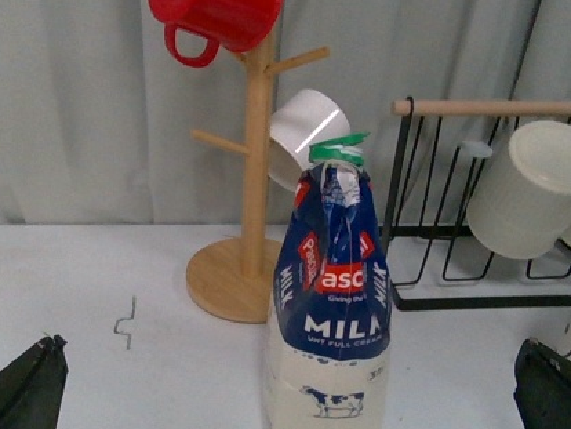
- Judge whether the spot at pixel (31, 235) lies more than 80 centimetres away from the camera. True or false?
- False
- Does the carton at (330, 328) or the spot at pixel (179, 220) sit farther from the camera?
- The spot at pixel (179, 220)
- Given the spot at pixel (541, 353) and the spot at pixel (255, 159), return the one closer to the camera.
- The spot at pixel (541, 353)
